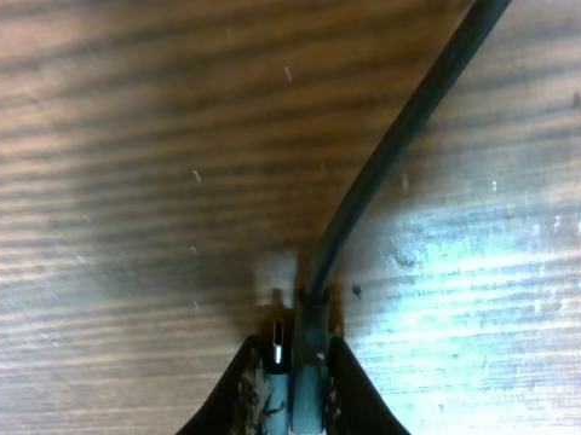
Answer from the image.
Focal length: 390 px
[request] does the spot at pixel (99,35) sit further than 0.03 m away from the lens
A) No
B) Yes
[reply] B)
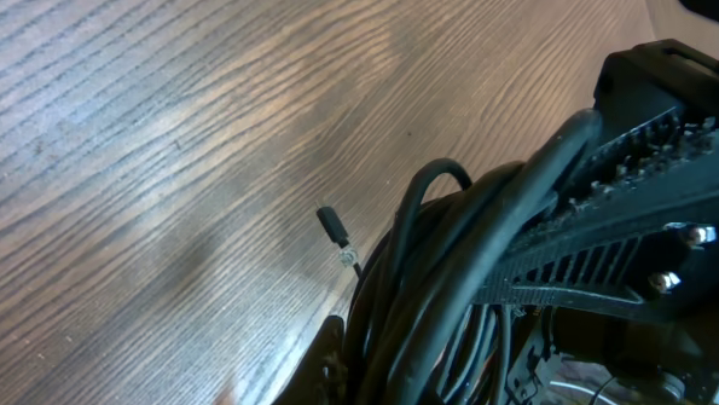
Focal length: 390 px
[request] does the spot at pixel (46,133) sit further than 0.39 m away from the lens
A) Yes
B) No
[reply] B)
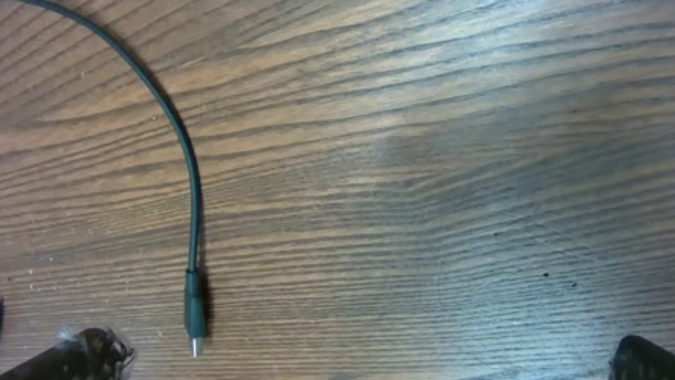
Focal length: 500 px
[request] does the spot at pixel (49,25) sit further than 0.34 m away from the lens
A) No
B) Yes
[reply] A)
